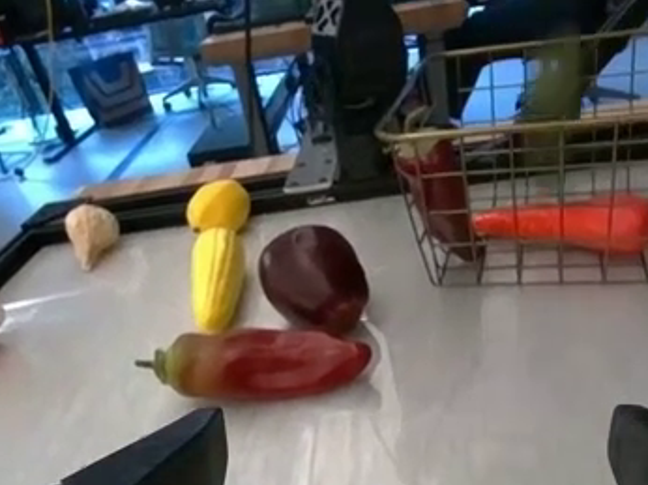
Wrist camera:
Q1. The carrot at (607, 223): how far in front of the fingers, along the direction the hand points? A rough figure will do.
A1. 31 centimetres

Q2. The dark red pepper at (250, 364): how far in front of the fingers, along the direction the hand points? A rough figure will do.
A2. 24 centimetres

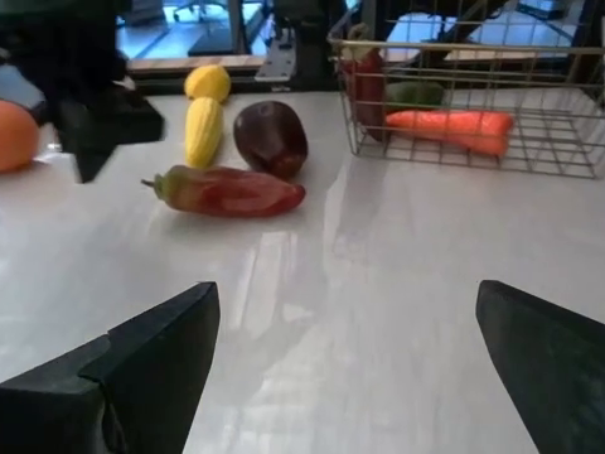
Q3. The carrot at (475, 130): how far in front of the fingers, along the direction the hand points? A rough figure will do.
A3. 31 centimetres

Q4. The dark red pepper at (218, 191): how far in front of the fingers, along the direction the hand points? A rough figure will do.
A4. 24 centimetres

